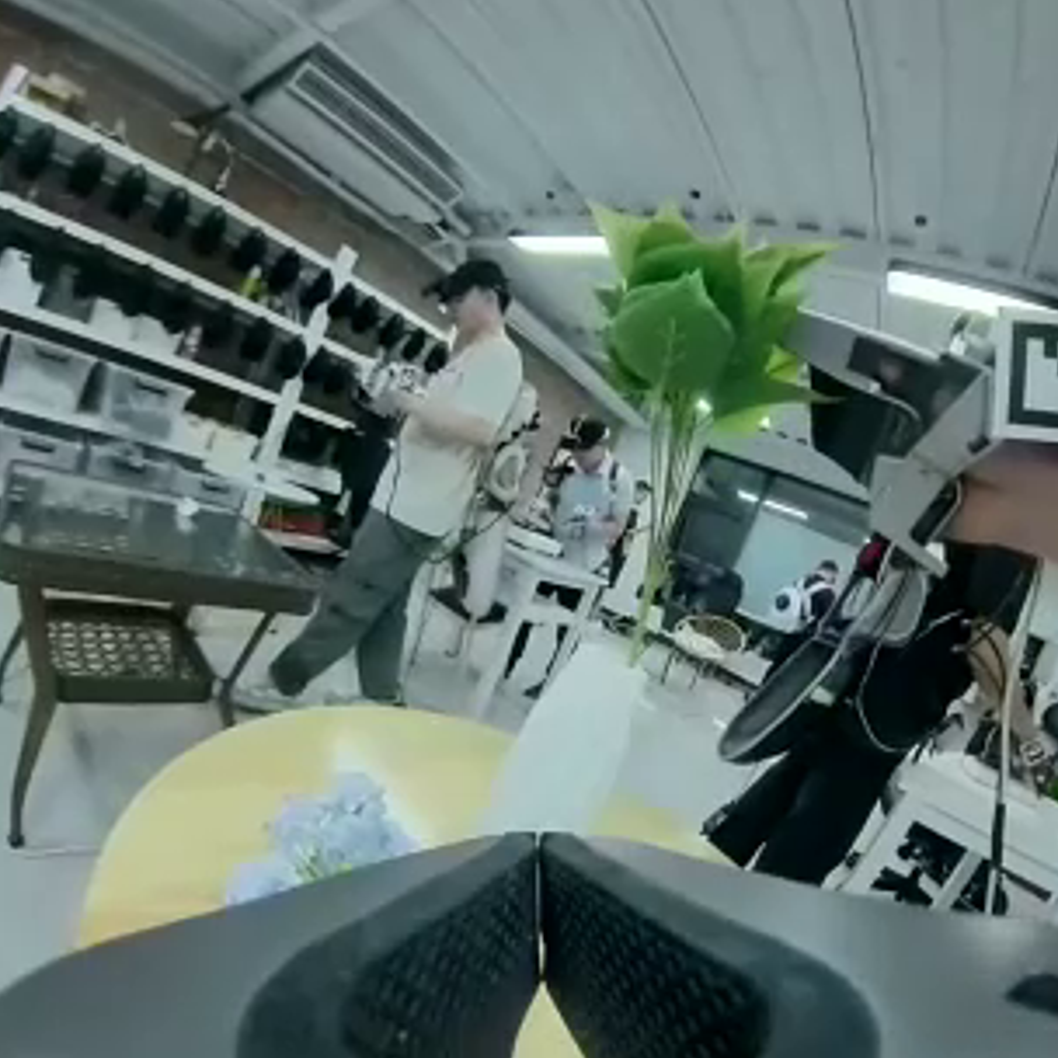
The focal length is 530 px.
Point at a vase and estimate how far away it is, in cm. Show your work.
Position in the image: (572, 736)
Opposite edges: (524, 722), (620, 762)
Size in pixels = sqrt((620 - 524)^2 + (762 - 722)^2) = 104 px
Physical size ≈ 6.6 cm
Depth = focal length * physical size / size in pixels = 530 * 6.6 / 104 = 33.6 cm
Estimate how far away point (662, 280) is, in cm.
26.1
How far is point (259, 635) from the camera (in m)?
1.094
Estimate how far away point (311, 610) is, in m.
1.114
